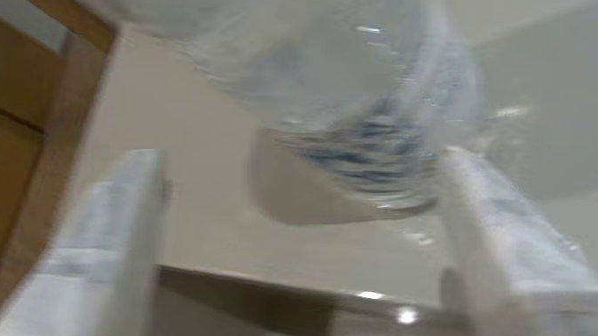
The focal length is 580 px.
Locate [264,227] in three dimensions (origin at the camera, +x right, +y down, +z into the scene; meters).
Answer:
(-0.019, 0.030, 0.293)

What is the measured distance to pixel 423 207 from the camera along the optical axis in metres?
0.249

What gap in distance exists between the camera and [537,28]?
25.2 cm

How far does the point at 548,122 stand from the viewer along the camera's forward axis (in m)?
0.235

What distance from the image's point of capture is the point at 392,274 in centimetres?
24.7

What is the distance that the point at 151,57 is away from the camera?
389mm

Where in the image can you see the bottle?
(302, 44)

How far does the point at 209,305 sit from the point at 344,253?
0.182 m

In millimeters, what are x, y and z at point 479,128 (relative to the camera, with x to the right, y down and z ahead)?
(74, -16, 247)

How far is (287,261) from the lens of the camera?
0.913 feet

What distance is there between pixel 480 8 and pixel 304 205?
4.80 inches

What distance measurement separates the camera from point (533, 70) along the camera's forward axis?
24.7 centimetres

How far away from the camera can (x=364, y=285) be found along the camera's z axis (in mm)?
252
